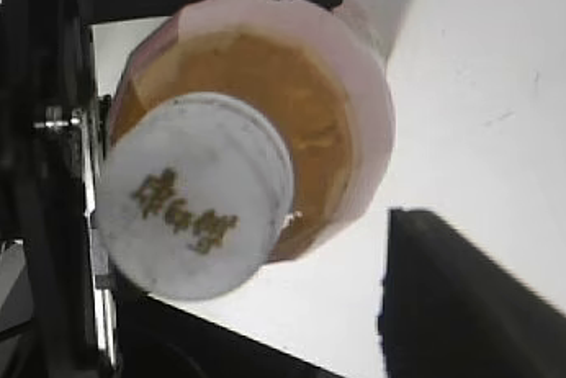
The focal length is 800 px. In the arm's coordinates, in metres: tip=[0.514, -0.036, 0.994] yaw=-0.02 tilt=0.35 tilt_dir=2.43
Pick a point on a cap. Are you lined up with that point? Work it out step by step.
Cap: pixel (190, 197)
Going straight down, the gripper lands at: (184, 272)
Offset right in the picture ≈ 0.003 m
Offset up in the picture ≈ 0.014 m
Picture right, in the arm's axes = (cos(yaw), sin(yaw)) = (cos(-0.02), sin(-0.02)) = (1.000, -0.020)
Picture up, in the arm's axes = (-sin(yaw), cos(yaw)) = (0.020, 1.000)
Move = offset right × picture right + offset up × picture up = 0.003 × (1.000, -0.020) + 0.014 × (0.020, 1.000) = (0.003, 0.014) m
Target = tip + move = (0.514, -0.036) + (0.003, 0.014) = (0.517, -0.022) m
Length of the move = √(0.003² + 0.014²) = 0.014 m
Lined up (within 0.02 m)? 0.014 < 0.02, so yes
